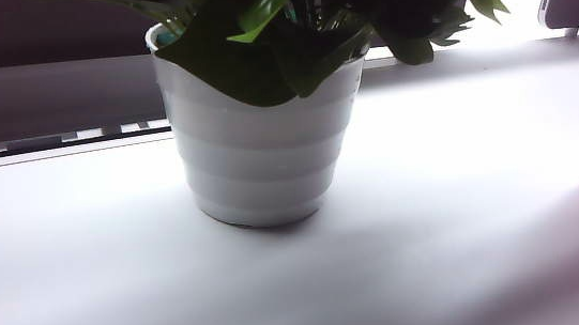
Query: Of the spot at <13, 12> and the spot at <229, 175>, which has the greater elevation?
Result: It's the spot at <13, 12>.
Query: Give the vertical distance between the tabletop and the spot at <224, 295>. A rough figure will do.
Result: Its height is 0in.
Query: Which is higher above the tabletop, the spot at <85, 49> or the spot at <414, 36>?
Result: The spot at <414, 36> is higher.
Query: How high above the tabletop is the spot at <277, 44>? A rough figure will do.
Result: It's 7in up.
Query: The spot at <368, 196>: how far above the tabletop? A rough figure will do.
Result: Its height is 0in.
